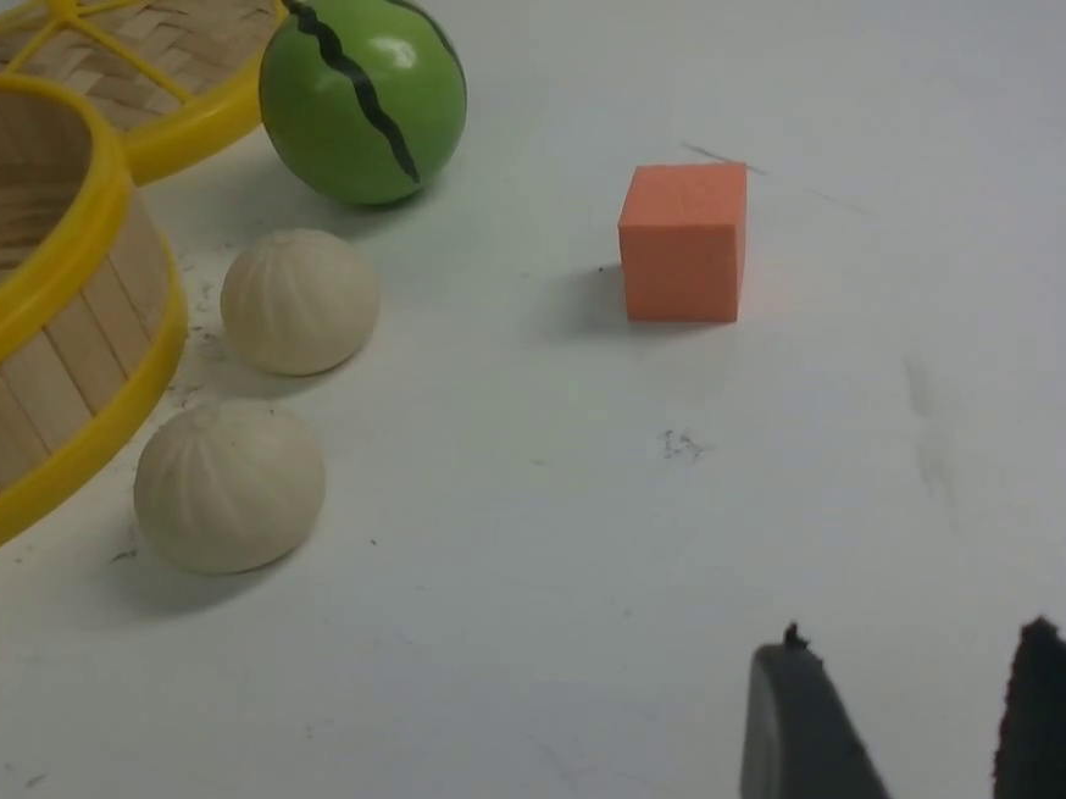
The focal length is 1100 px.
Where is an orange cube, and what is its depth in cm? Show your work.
Pixel: (681, 217)
Edges: (682, 166), (682, 321)
Span in the image = 321 - 166 = 155 px
Physical span ≈ 4.6 cm
Distance = focal length * physical span / span in the image = 1100 * 4.6 / 155 = 32.6 cm
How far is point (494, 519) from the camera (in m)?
0.300
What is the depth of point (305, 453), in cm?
30.0
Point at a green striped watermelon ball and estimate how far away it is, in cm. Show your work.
Pixel: (361, 68)
Edges: (260, 102), (466, 102)
Span in the image = 466 - 260 = 206 px
Physical span ≈ 7.3 cm
Distance = focal length * physical span / span in the image = 1100 * 7.3 / 206 = 39.0 cm
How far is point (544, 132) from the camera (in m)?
0.445
